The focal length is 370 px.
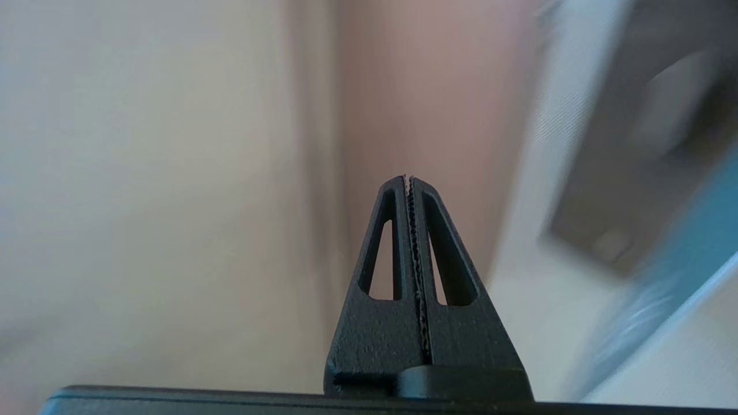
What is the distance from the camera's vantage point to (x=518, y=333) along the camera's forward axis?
1.018ft

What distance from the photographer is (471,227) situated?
1.269 ft

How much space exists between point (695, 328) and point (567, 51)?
0.519 feet

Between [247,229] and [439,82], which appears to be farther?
[247,229]

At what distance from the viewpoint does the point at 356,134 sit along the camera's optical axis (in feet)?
1.721

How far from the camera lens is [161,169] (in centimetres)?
39.7

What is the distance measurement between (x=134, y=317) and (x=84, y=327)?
0.167 feet

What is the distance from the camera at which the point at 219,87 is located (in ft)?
1.273

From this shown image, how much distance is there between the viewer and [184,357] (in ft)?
1.807

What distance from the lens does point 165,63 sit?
1.145ft

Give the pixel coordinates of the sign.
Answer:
(663,276)

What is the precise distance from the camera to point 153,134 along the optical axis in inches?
14.72

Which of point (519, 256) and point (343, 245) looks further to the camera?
point (343, 245)

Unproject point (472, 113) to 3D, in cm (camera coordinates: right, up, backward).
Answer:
(9.1, 8.6, -33.3)

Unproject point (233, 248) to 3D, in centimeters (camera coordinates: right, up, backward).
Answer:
(-18.6, -5.3, -50.3)

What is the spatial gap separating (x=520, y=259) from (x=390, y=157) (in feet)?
0.788

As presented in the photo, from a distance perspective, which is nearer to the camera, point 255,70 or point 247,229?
point 255,70
